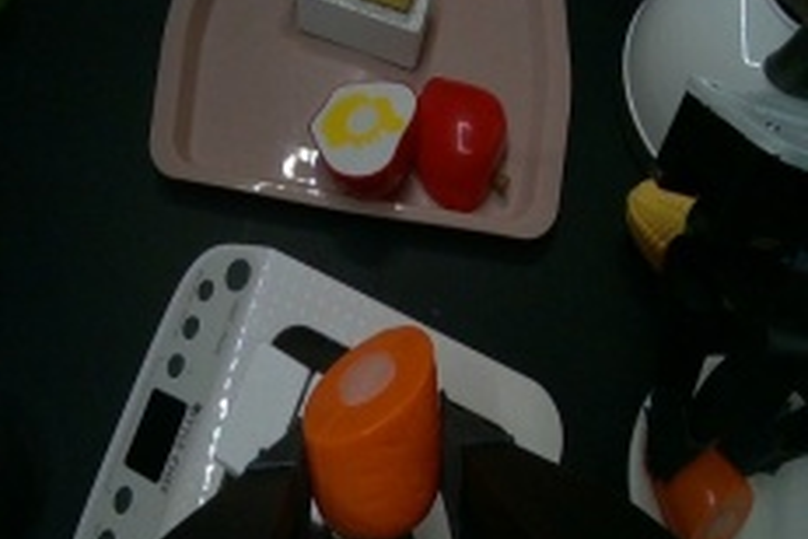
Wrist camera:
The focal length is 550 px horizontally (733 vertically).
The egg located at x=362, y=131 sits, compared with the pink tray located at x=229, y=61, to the right in the photo.
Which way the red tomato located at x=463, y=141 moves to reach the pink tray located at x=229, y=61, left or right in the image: left.
